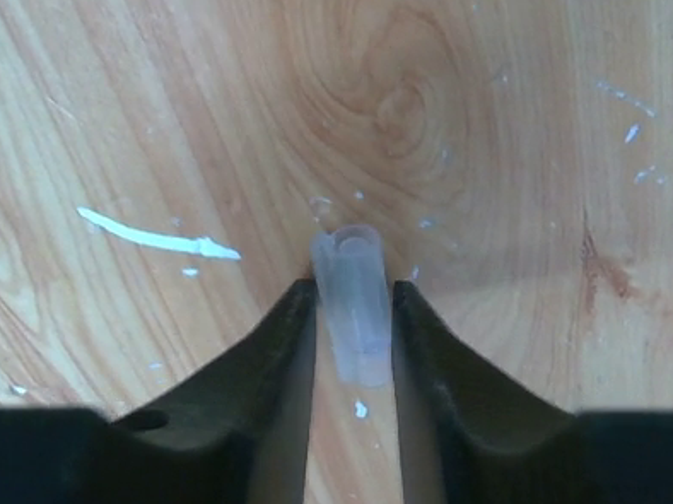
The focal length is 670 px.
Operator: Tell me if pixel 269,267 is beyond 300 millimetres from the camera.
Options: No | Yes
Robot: No
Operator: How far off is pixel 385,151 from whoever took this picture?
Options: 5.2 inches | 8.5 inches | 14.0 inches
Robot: 5.2 inches
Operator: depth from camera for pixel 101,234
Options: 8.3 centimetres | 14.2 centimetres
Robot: 14.2 centimetres
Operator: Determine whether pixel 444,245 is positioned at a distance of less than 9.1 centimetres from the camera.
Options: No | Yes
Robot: No
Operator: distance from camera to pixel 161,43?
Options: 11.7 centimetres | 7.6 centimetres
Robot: 11.7 centimetres
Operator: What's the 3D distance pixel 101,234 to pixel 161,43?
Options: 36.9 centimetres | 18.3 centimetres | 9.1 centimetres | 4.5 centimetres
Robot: 4.5 centimetres
